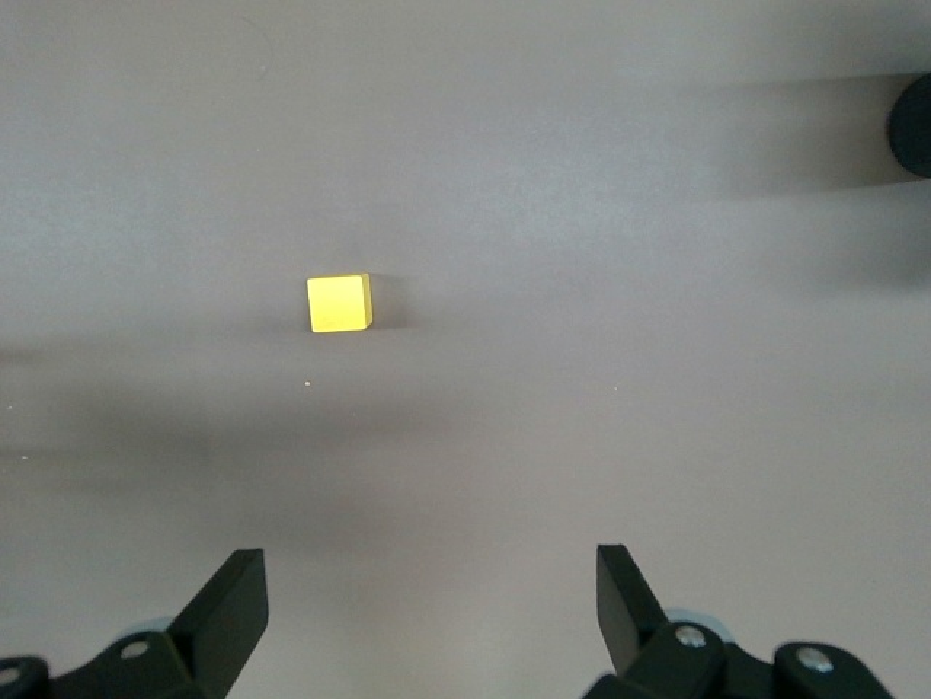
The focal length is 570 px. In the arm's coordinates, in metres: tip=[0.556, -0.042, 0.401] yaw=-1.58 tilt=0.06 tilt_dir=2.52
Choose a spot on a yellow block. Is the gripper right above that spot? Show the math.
Yellow block: at (341, 299)
Going straight down, the gripper lands at: (467, 345)
Offset right in the picture ≈ -0.110 m
Offset up in the picture ≈ 0.051 m
Picture right, in the arm's axes = (cos(yaw), sin(yaw)) = (cos(-1.58), sin(-1.58)) = (-0.009, -1.000)
Picture up, in the arm's axes = (-sin(yaw), cos(yaw)) = (1.000, -0.009)
Move = offset right × picture right + offset up × picture up = -0.110 × (-0.009, -1.000) + 0.051 × (1.000, -0.009) = (0.052, 0.110) m
Target = tip + move = (0.556, -0.042) + (0.052, 0.110) = (0.608, 0.068) m
Length of the move = √(0.052² + 0.110²) = 0.122 m
Lined up (within 0.02 m)? 0.122 ≥ 0.02, so no
